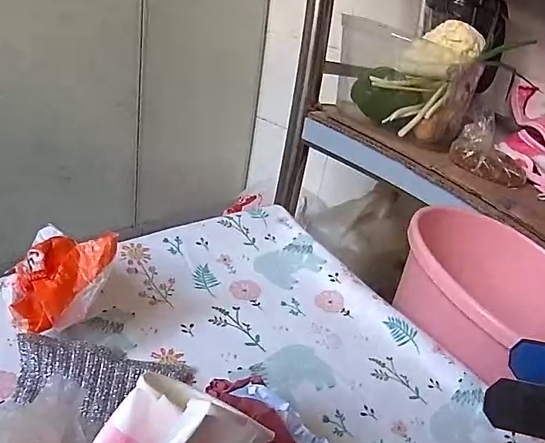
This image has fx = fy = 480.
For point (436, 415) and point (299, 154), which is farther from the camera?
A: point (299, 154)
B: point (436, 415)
A: point (299, 154)
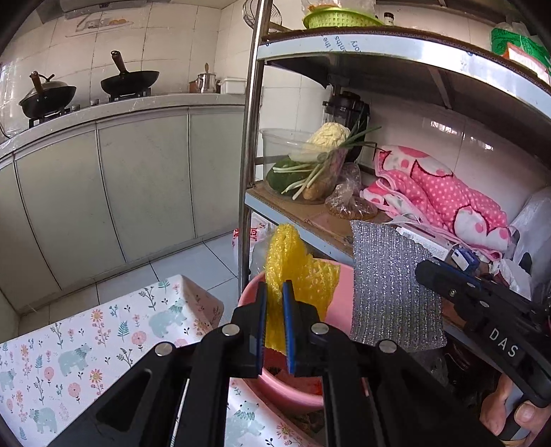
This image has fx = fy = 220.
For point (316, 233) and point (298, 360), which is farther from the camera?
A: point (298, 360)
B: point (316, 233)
B: point (316, 233)
